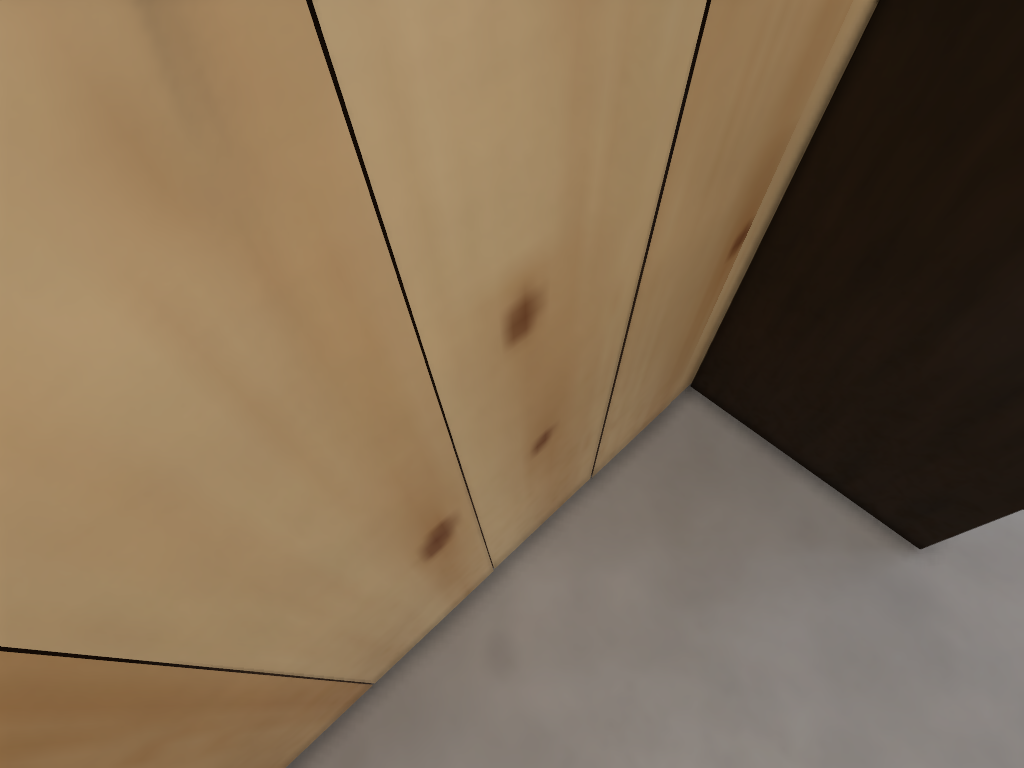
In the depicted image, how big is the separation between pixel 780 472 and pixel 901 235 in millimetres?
512

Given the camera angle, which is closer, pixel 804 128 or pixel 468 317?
pixel 468 317

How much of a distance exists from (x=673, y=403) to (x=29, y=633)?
1.007 metres

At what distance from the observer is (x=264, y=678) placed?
459 mm

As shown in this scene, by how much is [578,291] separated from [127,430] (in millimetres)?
332

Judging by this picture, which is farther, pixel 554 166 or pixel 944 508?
pixel 944 508

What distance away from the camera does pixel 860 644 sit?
29.91 inches

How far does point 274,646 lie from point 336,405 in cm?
29.4

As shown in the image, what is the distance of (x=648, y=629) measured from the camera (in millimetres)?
785

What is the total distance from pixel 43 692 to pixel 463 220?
366 millimetres

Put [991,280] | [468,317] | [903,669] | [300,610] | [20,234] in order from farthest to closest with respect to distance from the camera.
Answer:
[903,669] > [991,280] > [300,610] > [468,317] > [20,234]

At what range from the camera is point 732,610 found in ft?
2.612

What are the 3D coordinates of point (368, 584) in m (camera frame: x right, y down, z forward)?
(-0.153, 0.214, 0.494)

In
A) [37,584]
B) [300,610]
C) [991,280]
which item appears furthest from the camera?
[991,280]

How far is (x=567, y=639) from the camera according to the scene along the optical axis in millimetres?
782

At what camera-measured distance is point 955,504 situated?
2.407 ft

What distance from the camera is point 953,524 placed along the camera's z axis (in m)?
0.757

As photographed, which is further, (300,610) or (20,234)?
(300,610)

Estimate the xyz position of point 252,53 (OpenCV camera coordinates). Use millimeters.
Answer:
(-87, -111, 155)

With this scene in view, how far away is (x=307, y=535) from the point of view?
14.01 inches

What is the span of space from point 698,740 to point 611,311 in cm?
67.3

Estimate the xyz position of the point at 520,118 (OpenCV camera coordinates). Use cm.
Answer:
(0.5, -14.5, 25.2)

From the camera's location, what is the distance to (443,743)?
71.0 centimetres
